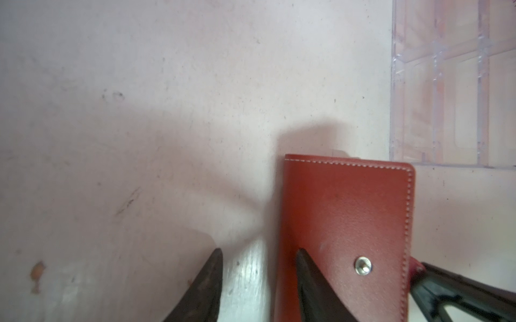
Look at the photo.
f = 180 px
### need to line the fingers up with the outer cover @ 349,218, which way, left or right?
right

### Camera frame question: should the TCP go up or down to point at the outer cover @ 349,218?
up

